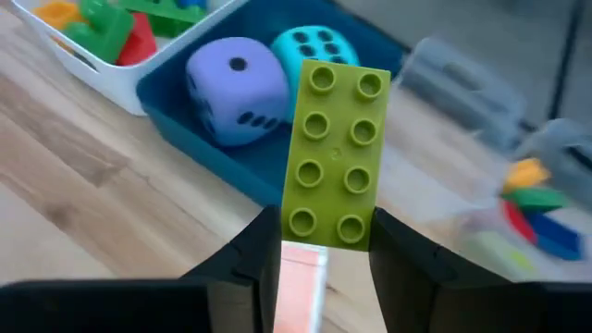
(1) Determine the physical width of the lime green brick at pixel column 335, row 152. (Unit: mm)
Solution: Somewhere near 31mm.
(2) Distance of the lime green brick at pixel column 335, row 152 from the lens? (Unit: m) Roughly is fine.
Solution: 0.10m or so.
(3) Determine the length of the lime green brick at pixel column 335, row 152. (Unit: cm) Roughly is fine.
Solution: Best guess, 6cm.
